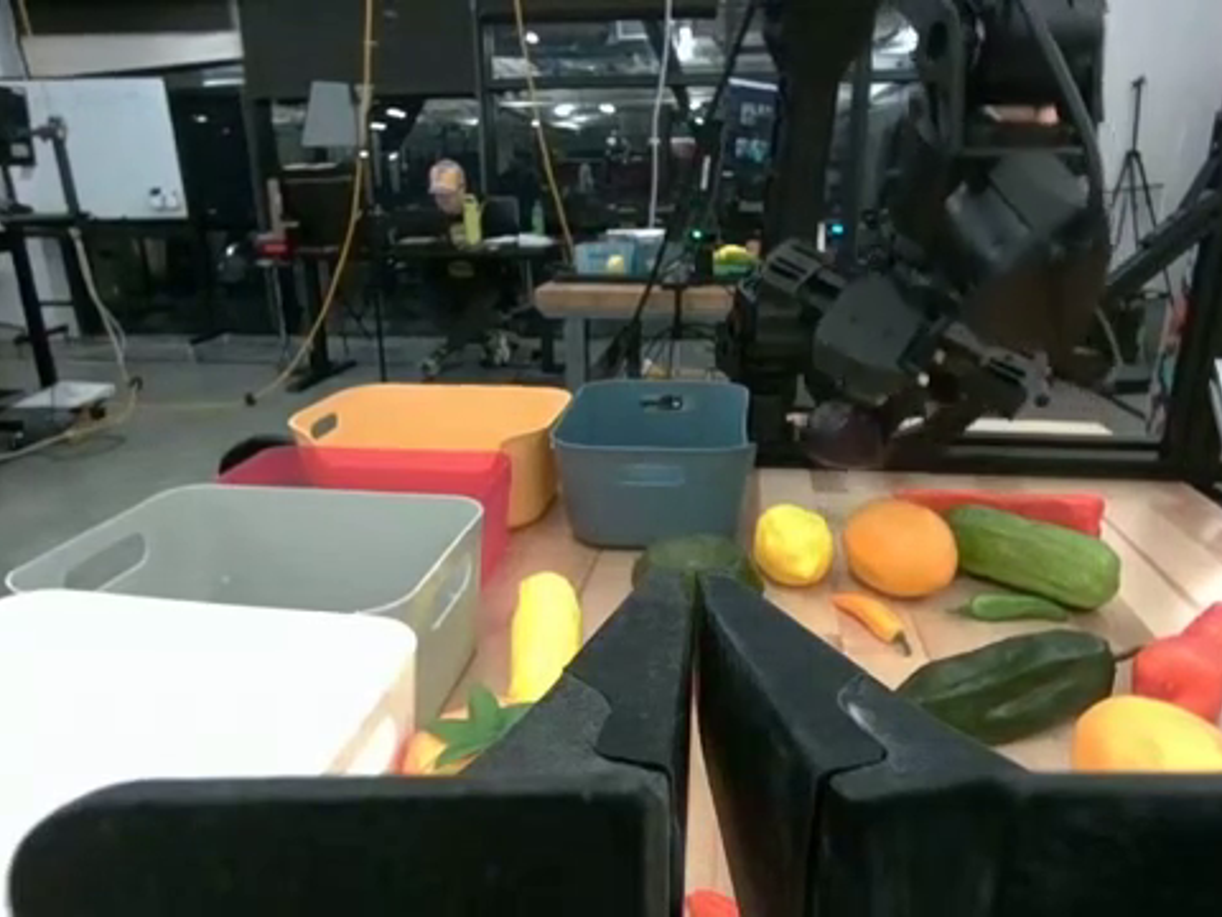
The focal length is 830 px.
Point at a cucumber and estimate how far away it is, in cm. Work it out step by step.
Position in the image: (1029, 556)
Edge pixels: (1020, 590), (1042, 522)
Span in pixels = √((1042 − 1020)² + (590 − 522)²) = 71 px
Actual span ≈ 4.4 cm
Depth = focal length × actual span / span in pixels = 830 × 4.4 / 71 = 51.4 cm
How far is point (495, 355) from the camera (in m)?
4.21
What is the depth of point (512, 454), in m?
0.59
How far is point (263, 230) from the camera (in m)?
4.19
